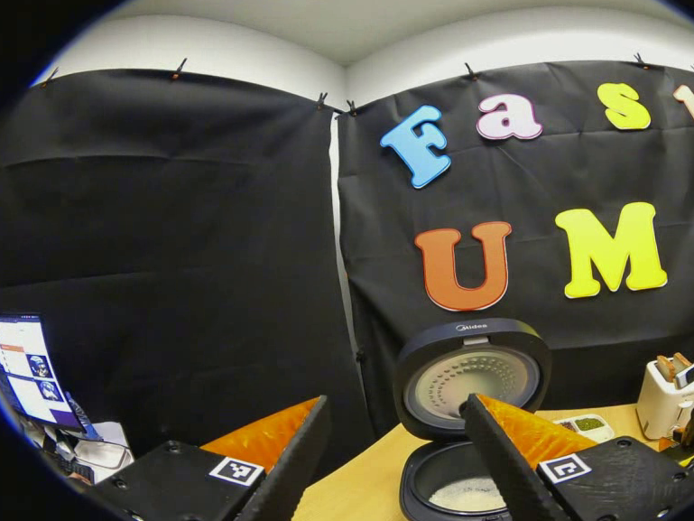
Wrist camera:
Which object, the point at column 606, row 311 or the point at column 434, row 278, has more distance to the camera?
A) the point at column 606, row 311
B) the point at column 434, row 278
=> B)
How far is the point at column 178, row 200 from where the picture was taken?
A) 694 millimeters
B) 1492 millimeters
C) 150 millimeters
D) 322 millimeters
=> A)
What depth would a depth sensor at the camera report for the point at column 448, row 407?
A) 230 millimeters
B) 148 millimeters
C) 358 millimeters
=> C)
What's the distance from my viewpoint to the point at column 442, row 440?
A) 164 millimeters
B) 35 millimeters
C) 354 millimeters
D) 76 millimeters
=> C)
Find the distance between the point at column 425, row 193 and the camera.
A) 935 millimeters
B) 1678 millimeters
=> A)
The point at column 178, row 200 and the point at column 425, row 193: distance?
A) 326 millimeters
B) 505 millimeters
C) 784 millimeters
=> C)
Depth estimate for the point at column 537, row 388, please.
A) 296 millimeters
B) 451 millimeters
=> A)
